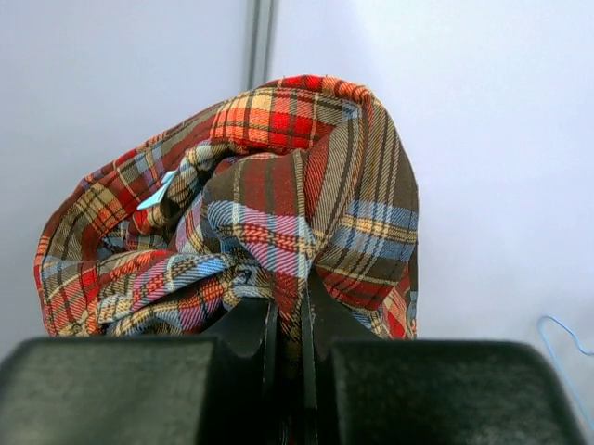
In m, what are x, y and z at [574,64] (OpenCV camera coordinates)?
(0.327, -0.192, 0.425)

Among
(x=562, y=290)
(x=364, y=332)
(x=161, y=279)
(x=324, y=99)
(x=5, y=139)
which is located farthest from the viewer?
(x=562, y=290)

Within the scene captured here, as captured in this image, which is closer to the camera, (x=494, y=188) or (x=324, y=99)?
(x=324, y=99)

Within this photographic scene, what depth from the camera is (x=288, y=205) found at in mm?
103

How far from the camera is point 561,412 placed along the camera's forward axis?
0.097 ft

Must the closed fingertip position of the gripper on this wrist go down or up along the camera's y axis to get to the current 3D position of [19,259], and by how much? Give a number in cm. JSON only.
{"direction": "down", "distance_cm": 3.1}

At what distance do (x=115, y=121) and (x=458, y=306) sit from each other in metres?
0.59

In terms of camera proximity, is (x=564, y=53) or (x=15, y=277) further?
(x=15, y=277)

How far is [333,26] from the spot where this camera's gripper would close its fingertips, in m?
0.41

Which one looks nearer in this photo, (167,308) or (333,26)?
(167,308)

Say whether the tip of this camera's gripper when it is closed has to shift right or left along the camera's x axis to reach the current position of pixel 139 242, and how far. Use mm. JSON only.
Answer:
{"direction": "left", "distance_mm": 61}

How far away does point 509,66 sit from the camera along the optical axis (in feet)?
1.43

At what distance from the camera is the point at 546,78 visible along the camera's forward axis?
43.4cm

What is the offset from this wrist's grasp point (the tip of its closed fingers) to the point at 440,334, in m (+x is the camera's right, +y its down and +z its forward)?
(0.259, 0.177, 0.502)

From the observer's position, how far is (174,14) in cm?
41.6

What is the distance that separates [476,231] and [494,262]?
0.06 m

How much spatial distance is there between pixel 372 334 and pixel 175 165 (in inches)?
4.03

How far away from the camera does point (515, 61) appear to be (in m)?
0.43

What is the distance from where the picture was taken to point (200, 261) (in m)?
0.11

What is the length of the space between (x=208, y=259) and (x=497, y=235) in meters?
0.53

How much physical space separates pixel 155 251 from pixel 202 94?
1.243ft

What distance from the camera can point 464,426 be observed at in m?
0.03

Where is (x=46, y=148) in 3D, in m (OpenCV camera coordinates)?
(-0.335, -0.103, 0.476)

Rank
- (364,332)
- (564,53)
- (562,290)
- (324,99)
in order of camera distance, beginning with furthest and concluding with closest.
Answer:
(562,290), (564,53), (324,99), (364,332)

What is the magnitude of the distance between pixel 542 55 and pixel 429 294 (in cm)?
38.0

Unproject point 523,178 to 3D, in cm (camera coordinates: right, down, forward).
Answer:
(30.6, -6.4, 48.6)

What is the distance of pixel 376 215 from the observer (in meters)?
0.12
